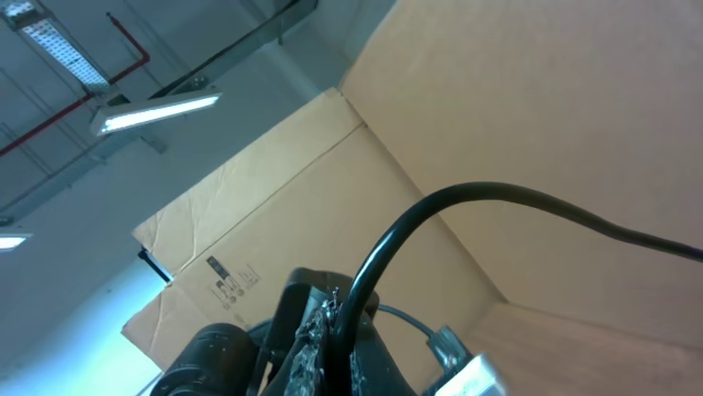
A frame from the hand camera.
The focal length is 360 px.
Query: How far away does pixel (583, 166) sit from the point where this was shot? Roughly is fine.
Result: The distance from the camera to pixel (583, 166) comes out to 49 centimetres.
Query: Does pixel (243, 160) or pixel (614, 177) sit farther from the camera?
Result: Measured from the camera, the farther of pixel (243, 160) and pixel (614, 177) is pixel (243, 160).
Query: Less than 600 centimetres between the lens and pixel (88, 111)? Write 1 for yes and 0 for no.
Result: 1
Query: Estimate the true distance between pixel (583, 166) and pixel (107, 288). Roughly is fine.
Result: Pixel (583, 166) and pixel (107, 288) sit about 398 centimetres from each other.
Query: whats closer to the camera pixel (683, 325) or pixel (107, 288)
Result: In this photo, of pixel (683, 325) and pixel (107, 288), the one closer to the camera is pixel (683, 325).
Query: Camera distance of pixel (570, 273)? Roughly is fine.
Result: From the lens, pixel (570, 273) is about 68 centimetres away.
Query: Give an estimate of the distance between pixel (683, 325) and pixel (88, 111). Roughly is fine.
Result: The estimated distance from pixel (88, 111) to pixel (683, 325) is 414 centimetres.
